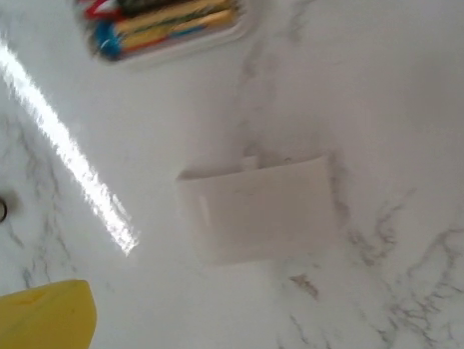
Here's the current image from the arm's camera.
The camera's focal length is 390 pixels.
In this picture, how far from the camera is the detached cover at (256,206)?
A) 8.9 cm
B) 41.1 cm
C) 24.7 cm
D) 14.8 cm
D) 14.8 cm
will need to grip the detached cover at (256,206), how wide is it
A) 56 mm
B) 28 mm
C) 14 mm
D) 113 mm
A) 56 mm
